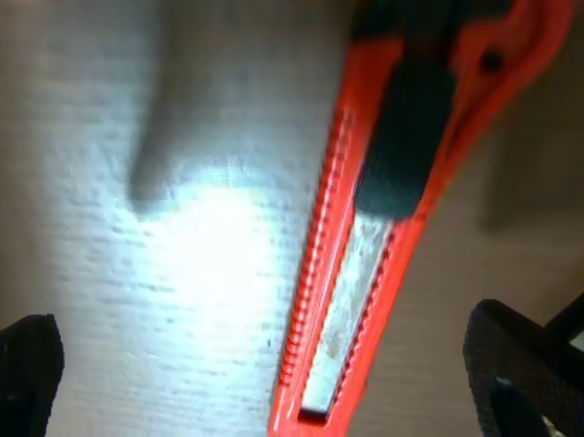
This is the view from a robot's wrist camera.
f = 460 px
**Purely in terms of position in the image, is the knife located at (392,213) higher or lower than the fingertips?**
higher

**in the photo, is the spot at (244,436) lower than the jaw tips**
yes

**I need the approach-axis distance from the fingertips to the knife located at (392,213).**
around 1.7 cm

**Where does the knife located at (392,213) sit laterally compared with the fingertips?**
3.2 cm right

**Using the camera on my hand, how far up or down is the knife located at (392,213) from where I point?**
2.3 cm up

